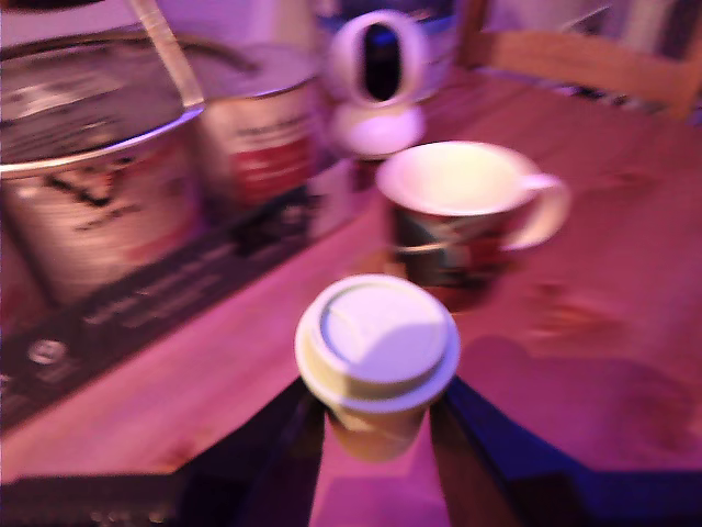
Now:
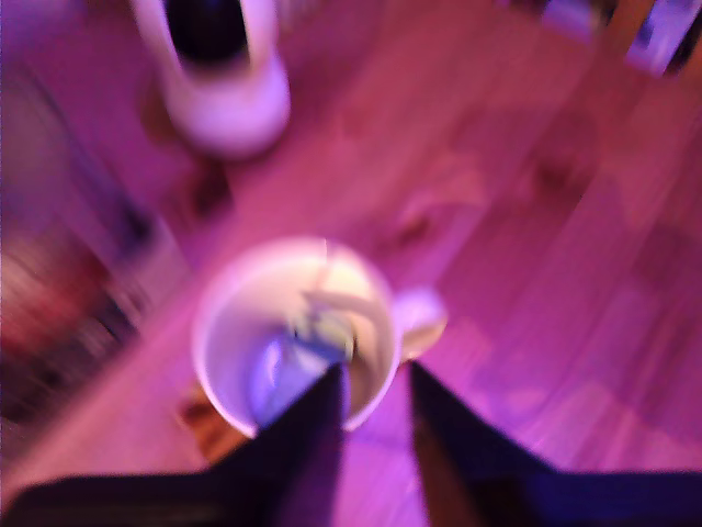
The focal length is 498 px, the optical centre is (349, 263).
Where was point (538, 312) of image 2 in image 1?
[630, 243]
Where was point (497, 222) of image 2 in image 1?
[586, 195]
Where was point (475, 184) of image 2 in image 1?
[565, 175]
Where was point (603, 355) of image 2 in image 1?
[694, 270]
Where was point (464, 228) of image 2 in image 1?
[559, 197]
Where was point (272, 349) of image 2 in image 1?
hidden
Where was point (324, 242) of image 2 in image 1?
hidden
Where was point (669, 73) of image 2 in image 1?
out of view
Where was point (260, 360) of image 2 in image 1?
hidden
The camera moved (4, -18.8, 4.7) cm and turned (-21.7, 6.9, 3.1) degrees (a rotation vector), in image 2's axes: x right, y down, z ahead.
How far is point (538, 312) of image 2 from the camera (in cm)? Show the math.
Match in image 1: (630, 243)
Lens distortion: small
Corrected for the turn = (630, 243) rotated by (21.7, -6.9, -3.1) degrees = (571, 34)
Parallax in y = 34 − 312 = -278 px
Pixels from centre = 34 − 263 = -229 px
Depth = (focal length × move down − pixels from centre × move ahead) ÷ parallax = (498 × (-18.8) − (-229) × 4.7) ÷ (-278) = (-9362.4 − (-1076.3)) ÷ (-278) = -8286.1 ÷ (-278) = 29.8 cm
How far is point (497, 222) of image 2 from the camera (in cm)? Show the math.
Match in image 1: (586, 195)
Lens distortion: small
Corrected for the turn = (586, 195) rotated by (21.7, -6.9, -3.1) degrees = (533, -22)
Parallax in y = -22 − 222 = -244 px
Pixels from centre = -22 − 263 = -285 px
Depth = (focal length × move down − pixels from centre × move ahead) ÷ parallax = (498 × (-18.8) − (-285) × 4.7) ÷ (-244) = (-9362.4 − (-1339.5)) ÷ (-244) = -8022.9 ÷ (-244) = 32.9 cm
